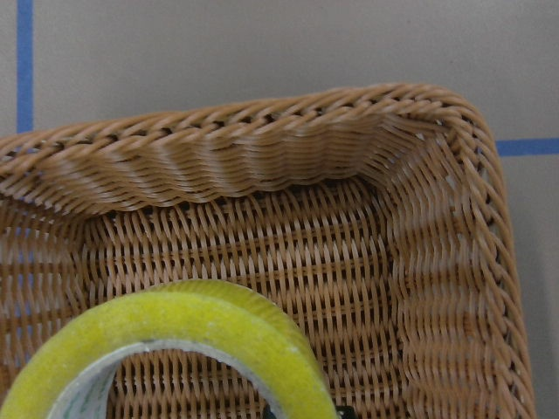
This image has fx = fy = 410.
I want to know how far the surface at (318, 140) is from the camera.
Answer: 19.0 centimeters
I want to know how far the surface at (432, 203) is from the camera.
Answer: 19.0 centimeters
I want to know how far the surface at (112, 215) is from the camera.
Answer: 22.9 centimeters
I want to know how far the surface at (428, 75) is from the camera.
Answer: 24.2 centimeters
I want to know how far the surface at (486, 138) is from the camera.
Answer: 17.0 centimeters
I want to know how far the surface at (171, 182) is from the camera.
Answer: 20.8 centimeters
